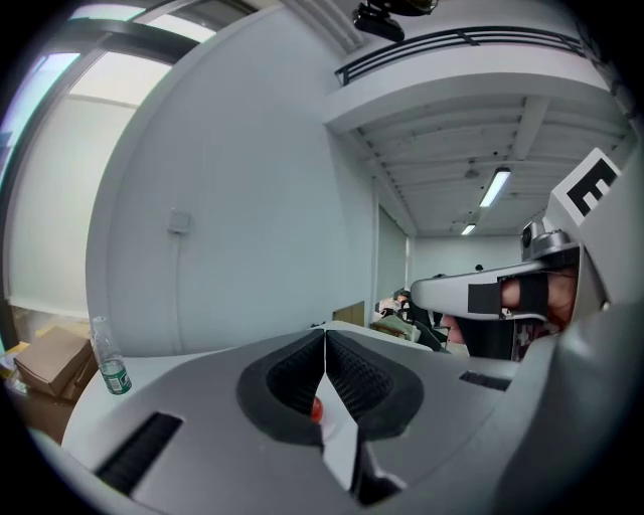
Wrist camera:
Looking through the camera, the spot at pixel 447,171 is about 1.73 m away.
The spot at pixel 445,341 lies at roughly 1.62 m from the camera.
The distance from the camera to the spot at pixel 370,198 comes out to 1.87 m.
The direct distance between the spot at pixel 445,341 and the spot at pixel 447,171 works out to 2.49 m.
